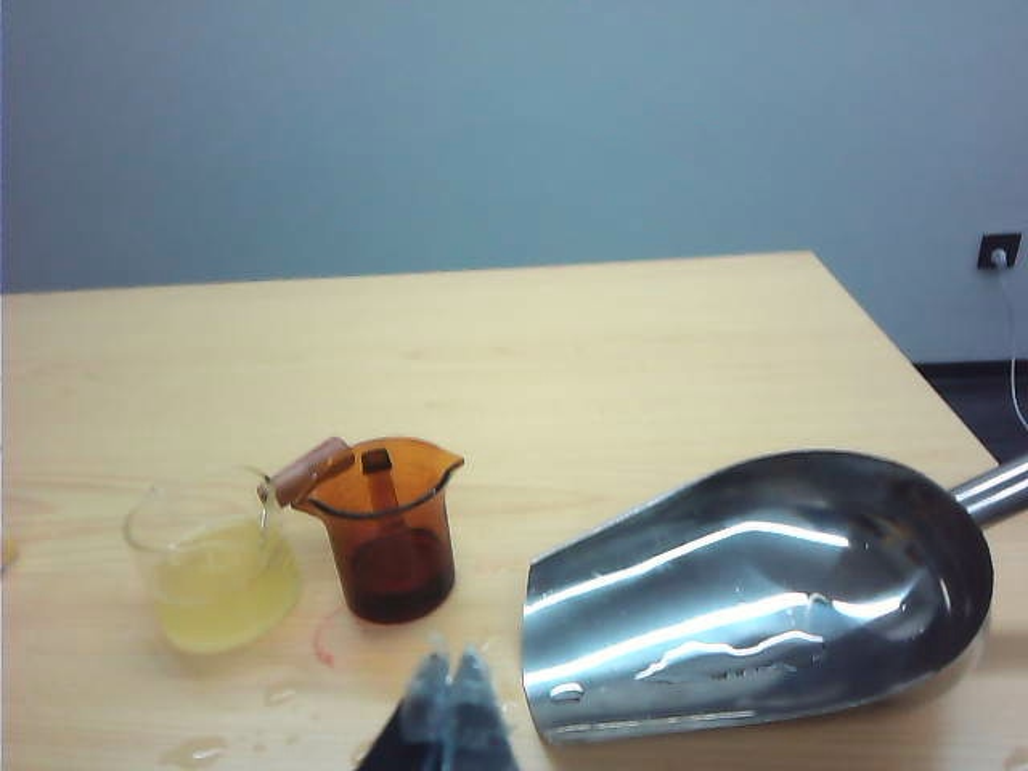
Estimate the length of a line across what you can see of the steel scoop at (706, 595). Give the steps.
True size ≈ 16.5 cm
Opposite edges: (523, 617), (992, 562)
Apparent size = √((992 - 523)² + (617 - 562)²) = 472 px
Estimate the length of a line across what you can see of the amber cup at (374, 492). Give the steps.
True size ≈ 8.5 cm
Opposite edges: (333, 438), (450, 591)
Apparent size = √((450 - 333)² + (591 - 438)²) = 193 px
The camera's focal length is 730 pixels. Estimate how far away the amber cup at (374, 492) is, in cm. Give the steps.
Depth = focal length × true size / apparent size = 730 × 8.5 / 193 = 32.2 cm
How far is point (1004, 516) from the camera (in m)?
0.270
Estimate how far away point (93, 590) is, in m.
0.348
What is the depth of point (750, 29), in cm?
153.0
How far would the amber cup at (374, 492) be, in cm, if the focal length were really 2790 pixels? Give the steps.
Depth = focal length × true size / apparent size = 2790 × 8.5 / 193 = 122.9 cm
